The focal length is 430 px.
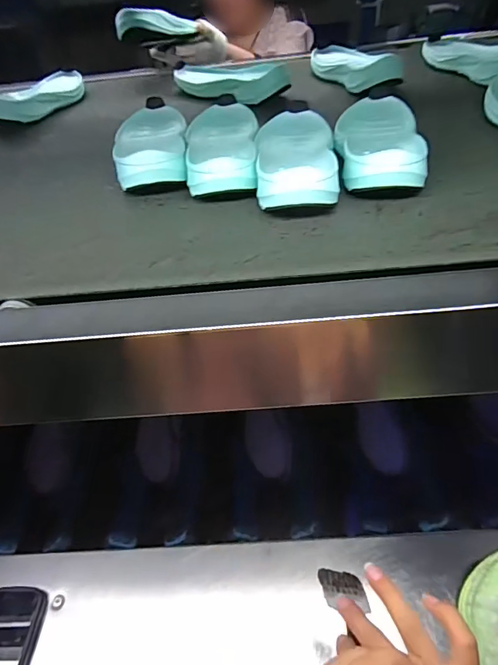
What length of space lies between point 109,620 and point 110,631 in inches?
0.45

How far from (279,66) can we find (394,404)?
1.817 feet

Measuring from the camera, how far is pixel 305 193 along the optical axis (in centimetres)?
39.2

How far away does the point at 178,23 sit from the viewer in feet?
2.658

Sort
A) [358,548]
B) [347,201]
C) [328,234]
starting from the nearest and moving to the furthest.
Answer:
[328,234] < [347,201] < [358,548]

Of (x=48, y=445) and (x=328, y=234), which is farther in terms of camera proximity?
(x=48, y=445)

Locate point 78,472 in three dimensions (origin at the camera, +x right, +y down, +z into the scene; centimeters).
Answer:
(-29.1, 23.9, 73.1)

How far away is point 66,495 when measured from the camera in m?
0.716

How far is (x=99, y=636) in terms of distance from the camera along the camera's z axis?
54.1 cm

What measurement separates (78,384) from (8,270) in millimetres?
326

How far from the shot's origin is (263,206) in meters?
0.400

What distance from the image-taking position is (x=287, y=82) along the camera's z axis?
0.651m

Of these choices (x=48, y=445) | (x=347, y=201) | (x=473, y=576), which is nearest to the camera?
(x=347, y=201)

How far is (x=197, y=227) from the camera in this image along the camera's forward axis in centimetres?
40.6

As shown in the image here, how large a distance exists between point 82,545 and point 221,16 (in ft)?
4.149

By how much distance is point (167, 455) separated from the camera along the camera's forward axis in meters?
0.733

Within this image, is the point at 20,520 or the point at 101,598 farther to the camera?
the point at 20,520

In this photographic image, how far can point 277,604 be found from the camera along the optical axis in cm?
55.0

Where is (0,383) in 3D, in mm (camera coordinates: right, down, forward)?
(-363, 74, 627)

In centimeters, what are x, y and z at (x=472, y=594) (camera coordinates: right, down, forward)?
(26.3, 30.8, 50.4)

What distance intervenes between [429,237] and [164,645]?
1.877 feet

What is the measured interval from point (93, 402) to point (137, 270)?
1.297 ft

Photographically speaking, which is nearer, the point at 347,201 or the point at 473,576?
the point at 347,201
